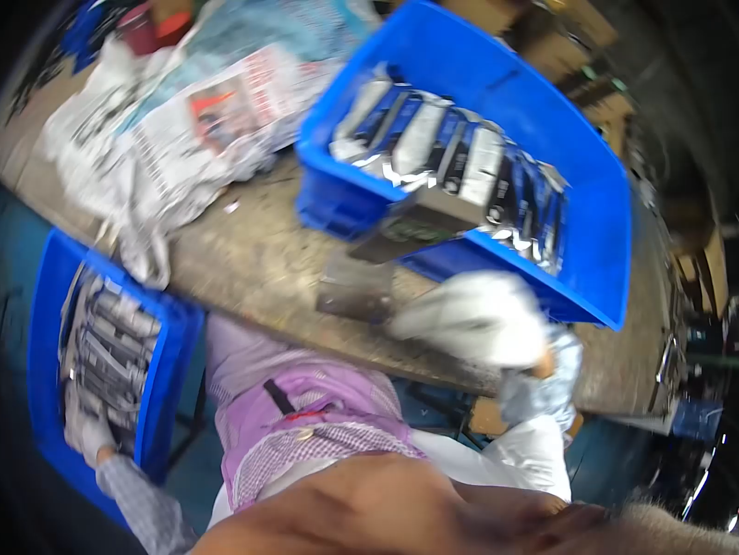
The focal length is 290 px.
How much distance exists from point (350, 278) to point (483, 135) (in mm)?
350

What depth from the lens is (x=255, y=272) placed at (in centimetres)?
38.1

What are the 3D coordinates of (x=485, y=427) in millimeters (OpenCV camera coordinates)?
(354, 472, 756)

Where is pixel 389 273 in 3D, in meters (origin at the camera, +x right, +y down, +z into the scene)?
(0.028, -0.005, 0.398)

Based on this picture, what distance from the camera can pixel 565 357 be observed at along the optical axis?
0.25m

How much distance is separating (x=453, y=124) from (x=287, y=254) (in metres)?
0.34

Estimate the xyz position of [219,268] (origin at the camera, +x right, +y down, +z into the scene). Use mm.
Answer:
(-215, -14, 368)

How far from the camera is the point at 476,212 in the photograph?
0.17 meters

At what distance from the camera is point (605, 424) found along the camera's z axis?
1945mm

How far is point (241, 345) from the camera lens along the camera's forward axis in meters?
0.52

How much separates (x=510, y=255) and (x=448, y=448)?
0.728 feet

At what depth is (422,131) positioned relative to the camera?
401 mm

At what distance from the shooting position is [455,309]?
188mm

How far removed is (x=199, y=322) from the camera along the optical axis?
49.8 cm

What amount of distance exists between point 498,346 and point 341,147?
0.964 ft

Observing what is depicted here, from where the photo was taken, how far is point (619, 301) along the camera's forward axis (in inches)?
13.22

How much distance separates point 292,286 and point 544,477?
1.264ft

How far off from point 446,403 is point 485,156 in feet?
3.73
